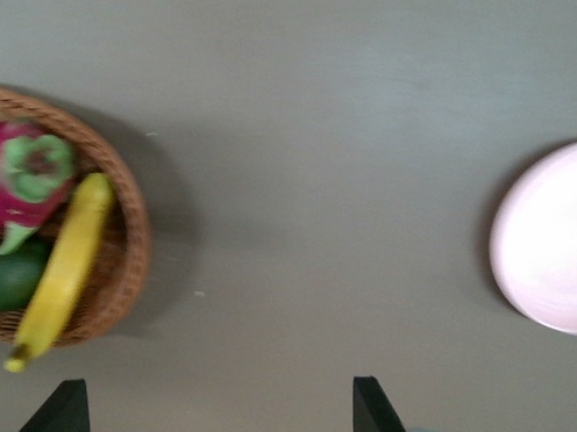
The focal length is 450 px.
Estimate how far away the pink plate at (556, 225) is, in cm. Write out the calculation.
Real size: about 18.1 cm
Edge pixels: (554, 152), (554, 329)
Size in pixels = 329 - 152 = 177 px
Distance = focal length * real size / size in pixels = 450 * 18.1 / 177 = 46.0 cm
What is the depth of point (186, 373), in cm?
52.0
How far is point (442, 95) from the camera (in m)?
0.43
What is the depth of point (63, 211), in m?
0.44
